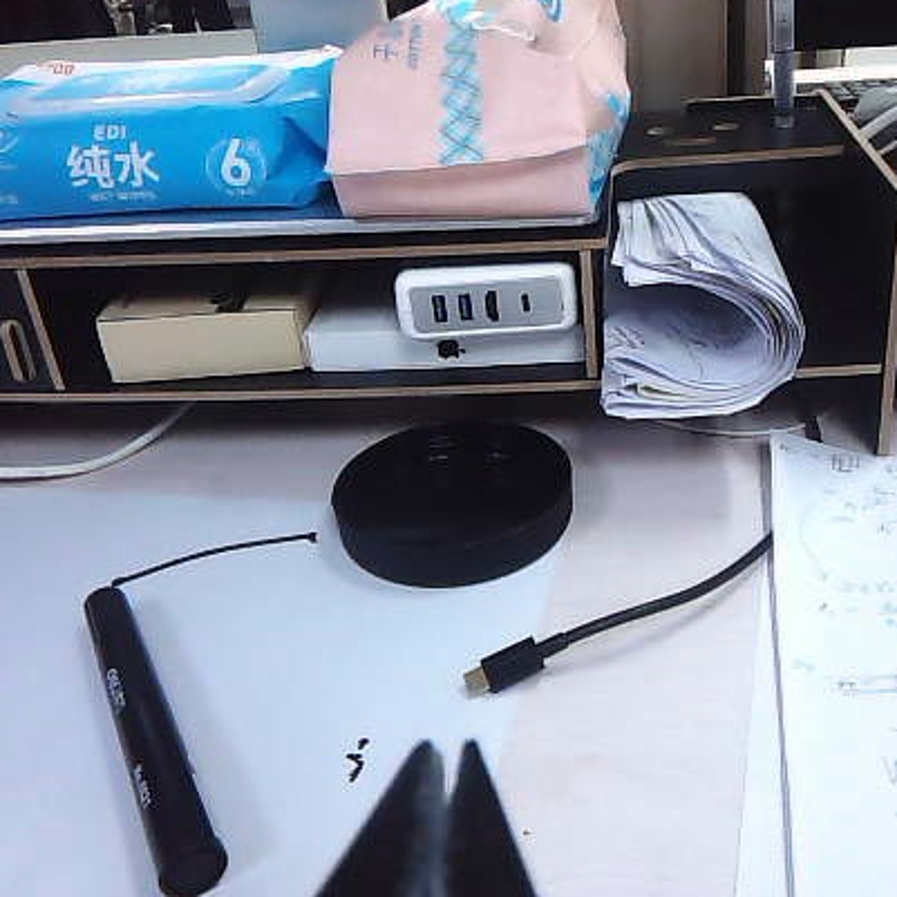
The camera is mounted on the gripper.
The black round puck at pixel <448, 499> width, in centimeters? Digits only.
9.7
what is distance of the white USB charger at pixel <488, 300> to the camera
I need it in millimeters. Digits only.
432
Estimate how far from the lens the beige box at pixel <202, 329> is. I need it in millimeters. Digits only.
454
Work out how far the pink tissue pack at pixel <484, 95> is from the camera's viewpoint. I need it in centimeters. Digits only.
40.5
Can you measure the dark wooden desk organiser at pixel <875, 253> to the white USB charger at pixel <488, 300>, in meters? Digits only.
0.169
